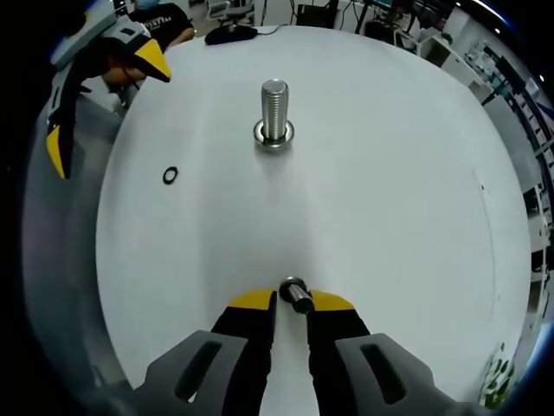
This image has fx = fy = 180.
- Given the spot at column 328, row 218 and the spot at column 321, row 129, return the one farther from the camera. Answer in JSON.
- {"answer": "spot at column 321, row 129"}
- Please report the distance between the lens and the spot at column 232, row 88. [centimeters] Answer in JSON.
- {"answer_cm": 18.6}
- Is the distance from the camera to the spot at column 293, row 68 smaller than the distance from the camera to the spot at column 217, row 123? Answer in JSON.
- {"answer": false}
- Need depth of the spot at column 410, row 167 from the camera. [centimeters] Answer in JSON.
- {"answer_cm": 16.7}
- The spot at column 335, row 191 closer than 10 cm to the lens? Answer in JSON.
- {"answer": false}
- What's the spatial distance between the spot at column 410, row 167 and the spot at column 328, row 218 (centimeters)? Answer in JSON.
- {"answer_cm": 12.2}
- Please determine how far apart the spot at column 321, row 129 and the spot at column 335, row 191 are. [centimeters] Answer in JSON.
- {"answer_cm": 6.9}
